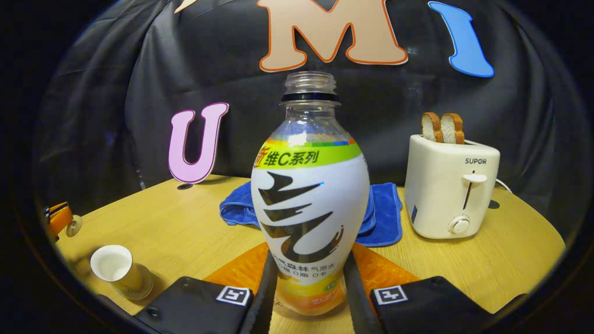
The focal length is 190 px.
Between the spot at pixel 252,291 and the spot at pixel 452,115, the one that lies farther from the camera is the spot at pixel 452,115.
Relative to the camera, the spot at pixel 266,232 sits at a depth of 8.9 cm.
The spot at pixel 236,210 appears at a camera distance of 33.1 cm.
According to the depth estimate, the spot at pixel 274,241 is 8.8 cm from the camera.
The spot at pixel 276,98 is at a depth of 49.0 cm.
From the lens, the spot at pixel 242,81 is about 49.7 cm away.
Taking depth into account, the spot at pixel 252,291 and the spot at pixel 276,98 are 50.6 cm apart.
